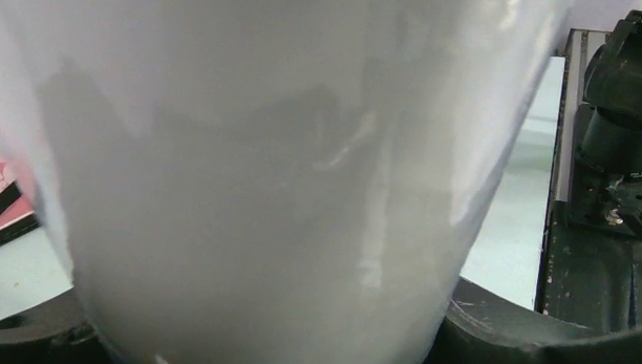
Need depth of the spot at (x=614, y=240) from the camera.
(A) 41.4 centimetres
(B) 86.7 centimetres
(A) 41.4 centimetres
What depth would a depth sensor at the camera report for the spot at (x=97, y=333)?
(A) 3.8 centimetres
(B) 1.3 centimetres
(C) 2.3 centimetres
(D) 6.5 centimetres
(D) 6.5 centimetres
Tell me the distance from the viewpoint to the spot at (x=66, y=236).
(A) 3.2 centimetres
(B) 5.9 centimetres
(B) 5.9 centimetres
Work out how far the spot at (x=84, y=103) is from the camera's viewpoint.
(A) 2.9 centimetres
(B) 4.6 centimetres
(B) 4.6 centimetres
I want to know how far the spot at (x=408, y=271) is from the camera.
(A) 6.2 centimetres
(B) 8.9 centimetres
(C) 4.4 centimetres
(A) 6.2 centimetres
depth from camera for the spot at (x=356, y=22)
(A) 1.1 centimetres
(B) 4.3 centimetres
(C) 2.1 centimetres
(B) 4.3 centimetres
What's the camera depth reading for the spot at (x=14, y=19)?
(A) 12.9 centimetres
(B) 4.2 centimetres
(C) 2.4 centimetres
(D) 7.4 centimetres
(B) 4.2 centimetres
